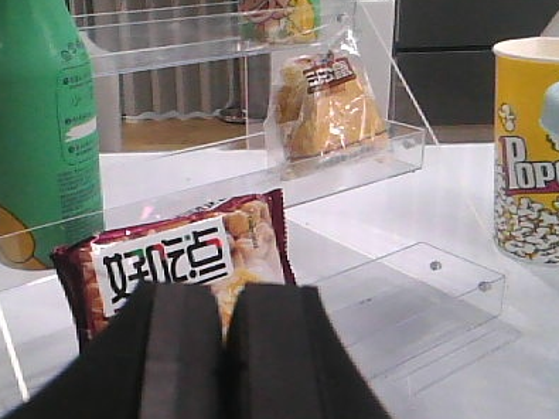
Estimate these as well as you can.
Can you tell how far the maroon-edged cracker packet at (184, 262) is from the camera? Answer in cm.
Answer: Estimated at 37.6 centimeters.
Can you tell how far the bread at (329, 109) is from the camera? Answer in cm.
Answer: Estimated at 50.5 centimeters.
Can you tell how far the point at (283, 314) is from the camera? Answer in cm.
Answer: Estimated at 10.5 centimeters.
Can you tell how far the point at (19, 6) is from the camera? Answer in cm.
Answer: Estimated at 33.8 centimeters.
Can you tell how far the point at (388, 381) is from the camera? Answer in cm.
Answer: Estimated at 46.0 centimeters.
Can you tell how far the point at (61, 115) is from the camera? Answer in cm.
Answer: Estimated at 35.5 centimeters.
